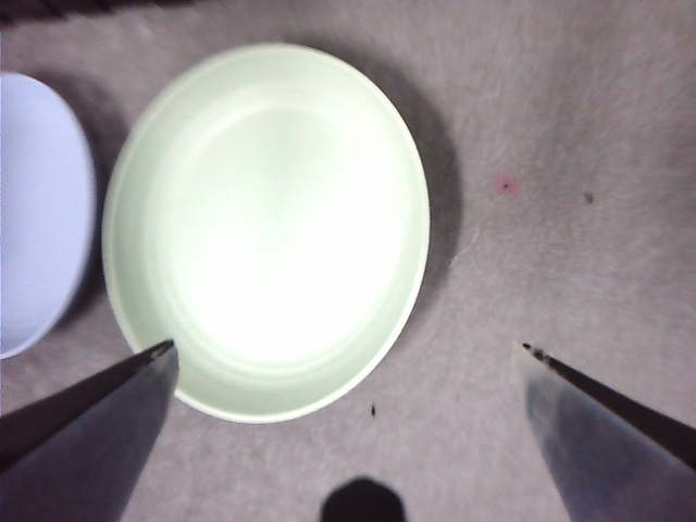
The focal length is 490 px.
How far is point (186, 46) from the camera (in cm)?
31.4
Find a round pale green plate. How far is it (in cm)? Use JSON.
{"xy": [268, 228], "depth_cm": 28.4}
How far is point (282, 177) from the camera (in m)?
0.28
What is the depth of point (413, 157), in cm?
23.3
